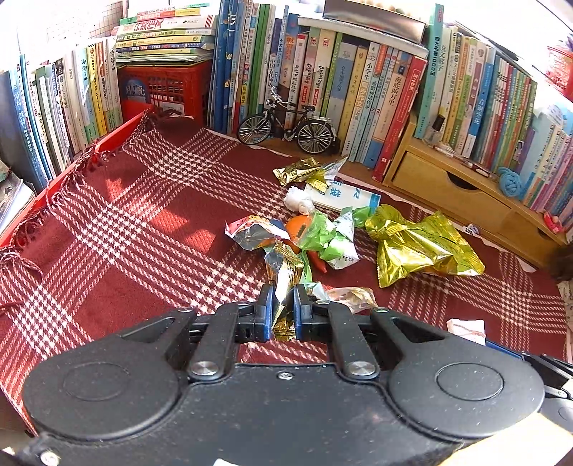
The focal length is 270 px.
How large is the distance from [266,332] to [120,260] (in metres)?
0.275

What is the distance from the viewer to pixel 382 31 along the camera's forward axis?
0.317 metres

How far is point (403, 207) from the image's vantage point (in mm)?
410

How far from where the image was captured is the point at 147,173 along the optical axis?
0.388 meters

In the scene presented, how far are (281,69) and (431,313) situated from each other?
0.443 m

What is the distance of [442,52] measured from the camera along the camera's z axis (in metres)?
0.311

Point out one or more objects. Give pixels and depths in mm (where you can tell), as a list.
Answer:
- red crate [165,90]: 454 mm
- red checked cloth [136,222]: 326 mm
- packet [466,328]
- model bicycle [287,125]: 482 mm

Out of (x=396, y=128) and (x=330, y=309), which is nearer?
(x=330, y=309)

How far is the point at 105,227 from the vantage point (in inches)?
12.40

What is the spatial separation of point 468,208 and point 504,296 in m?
0.173

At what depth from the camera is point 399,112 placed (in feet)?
1.186

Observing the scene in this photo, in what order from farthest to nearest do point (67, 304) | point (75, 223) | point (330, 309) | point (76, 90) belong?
point (76, 90), point (75, 223), point (67, 304), point (330, 309)

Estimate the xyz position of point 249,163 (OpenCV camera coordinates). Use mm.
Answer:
(-57, -102, 431)

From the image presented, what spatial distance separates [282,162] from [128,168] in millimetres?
258

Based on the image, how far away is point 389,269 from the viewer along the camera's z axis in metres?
0.312

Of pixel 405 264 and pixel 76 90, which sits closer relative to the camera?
pixel 405 264

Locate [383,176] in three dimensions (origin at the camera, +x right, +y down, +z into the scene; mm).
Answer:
(177, -90, 455)

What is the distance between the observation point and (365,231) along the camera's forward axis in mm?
371
